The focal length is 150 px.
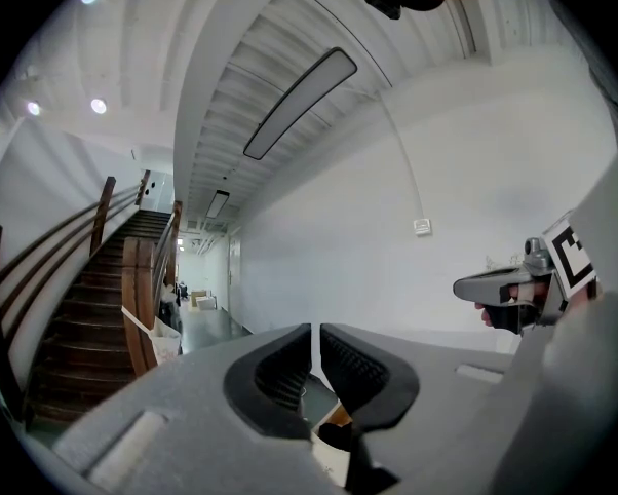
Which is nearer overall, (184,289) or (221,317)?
(221,317)

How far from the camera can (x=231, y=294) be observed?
3374mm

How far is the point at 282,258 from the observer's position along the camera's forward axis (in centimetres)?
178.7

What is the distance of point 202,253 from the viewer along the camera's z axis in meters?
4.132

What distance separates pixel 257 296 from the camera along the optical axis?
2255 millimetres

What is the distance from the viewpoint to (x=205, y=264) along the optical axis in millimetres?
4171

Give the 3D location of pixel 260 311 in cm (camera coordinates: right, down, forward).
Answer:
(-72.5, 94.7, 214.4)

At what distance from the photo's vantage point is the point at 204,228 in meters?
3.639

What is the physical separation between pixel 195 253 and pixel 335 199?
4614mm

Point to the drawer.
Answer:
(331, 442)

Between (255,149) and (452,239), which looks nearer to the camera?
(452,239)

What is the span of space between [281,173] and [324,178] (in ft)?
3.003

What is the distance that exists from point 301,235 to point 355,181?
736mm

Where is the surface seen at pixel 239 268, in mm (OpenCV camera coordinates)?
(-1392, 419, 2961)

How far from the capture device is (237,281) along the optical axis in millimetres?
3032

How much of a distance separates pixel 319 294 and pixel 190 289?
4478 millimetres

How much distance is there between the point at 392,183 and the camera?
2.955 ft

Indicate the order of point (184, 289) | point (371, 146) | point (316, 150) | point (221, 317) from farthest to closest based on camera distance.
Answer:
point (184, 289) → point (221, 317) → point (316, 150) → point (371, 146)
